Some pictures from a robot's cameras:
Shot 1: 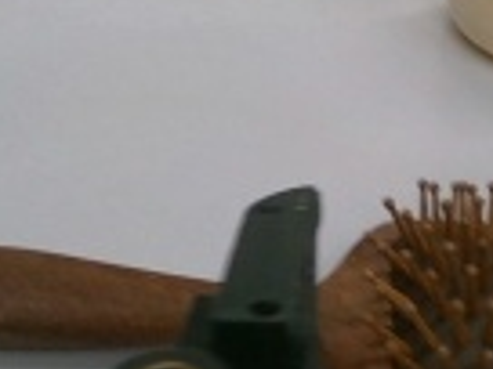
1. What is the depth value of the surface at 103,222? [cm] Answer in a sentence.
Looking through the camera, the surface at 103,222 is about 25.7 cm away.
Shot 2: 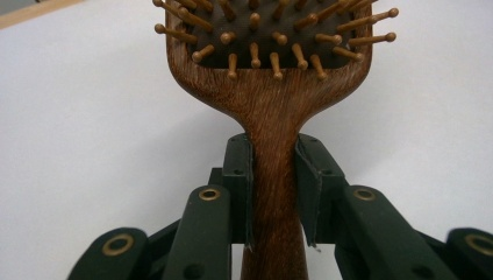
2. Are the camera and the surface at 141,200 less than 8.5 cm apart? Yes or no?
No
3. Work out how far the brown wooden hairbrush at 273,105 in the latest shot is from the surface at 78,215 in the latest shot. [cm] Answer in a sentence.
A straight line from the brown wooden hairbrush at 273,105 in the latest shot to the surface at 78,215 in the latest shot would be 15.0 cm long.
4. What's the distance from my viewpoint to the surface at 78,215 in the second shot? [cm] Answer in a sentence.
The distance between the camera and the surface at 78,215 in the second shot comes out to 16.0 cm.
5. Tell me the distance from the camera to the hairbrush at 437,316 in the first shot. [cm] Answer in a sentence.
The camera depth at the hairbrush at 437,316 in the first shot is 18.8 cm.
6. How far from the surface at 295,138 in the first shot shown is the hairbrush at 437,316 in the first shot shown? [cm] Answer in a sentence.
Measured in 3D, the distance from the hairbrush at 437,316 in the first shot shown to the surface at 295,138 in the first shot shown is 12.0 cm.
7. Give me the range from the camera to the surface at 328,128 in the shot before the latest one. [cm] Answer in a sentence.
The surface at 328,128 in the shot before the latest one has a depth from the camera of 30.0 cm.
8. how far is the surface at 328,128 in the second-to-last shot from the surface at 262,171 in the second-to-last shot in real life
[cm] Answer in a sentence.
Measured point to point, the surface at 262,171 in the second-to-last shot and the surface at 328,128 in the second-to-last shot are 3.8 cm apart.
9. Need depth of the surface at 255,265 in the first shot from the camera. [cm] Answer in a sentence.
The surface at 255,265 in the first shot is at a depth of 8.7 cm.
